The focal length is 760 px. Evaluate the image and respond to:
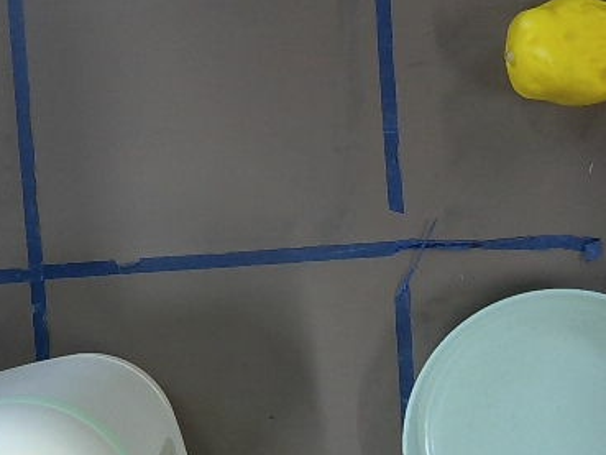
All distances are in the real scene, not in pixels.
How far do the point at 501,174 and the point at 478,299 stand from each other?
0.085 m

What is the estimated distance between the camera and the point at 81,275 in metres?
0.514

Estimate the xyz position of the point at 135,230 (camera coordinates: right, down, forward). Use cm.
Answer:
(-11.3, 0.2, 51.3)

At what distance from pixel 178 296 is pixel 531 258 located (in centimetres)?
23.8

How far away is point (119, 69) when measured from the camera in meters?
0.509

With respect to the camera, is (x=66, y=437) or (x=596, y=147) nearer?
(x=66, y=437)

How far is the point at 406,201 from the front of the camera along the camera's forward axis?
1.682 feet

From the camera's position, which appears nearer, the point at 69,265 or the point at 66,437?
the point at 66,437

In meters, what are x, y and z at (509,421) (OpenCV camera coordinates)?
(0.137, 0.129, 0.510)

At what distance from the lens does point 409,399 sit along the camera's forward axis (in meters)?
0.518

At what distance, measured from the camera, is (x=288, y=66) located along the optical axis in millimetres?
509

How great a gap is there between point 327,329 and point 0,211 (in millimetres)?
236

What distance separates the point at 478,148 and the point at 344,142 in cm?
8.9

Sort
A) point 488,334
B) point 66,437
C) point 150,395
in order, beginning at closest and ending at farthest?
1. point 66,437
2. point 150,395
3. point 488,334

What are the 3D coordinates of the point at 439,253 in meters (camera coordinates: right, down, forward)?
(0.091, 0.018, 0.514)

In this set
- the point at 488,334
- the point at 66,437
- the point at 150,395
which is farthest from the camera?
the point at 488,334

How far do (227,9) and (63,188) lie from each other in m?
0.163

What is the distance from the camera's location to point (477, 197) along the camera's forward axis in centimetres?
51.3

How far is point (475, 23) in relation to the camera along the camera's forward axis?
508mm

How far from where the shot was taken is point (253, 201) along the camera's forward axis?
51.2 cm

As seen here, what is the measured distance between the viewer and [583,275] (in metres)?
0.514

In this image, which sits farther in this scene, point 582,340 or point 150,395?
point 582,340

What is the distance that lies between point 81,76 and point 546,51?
0.297m
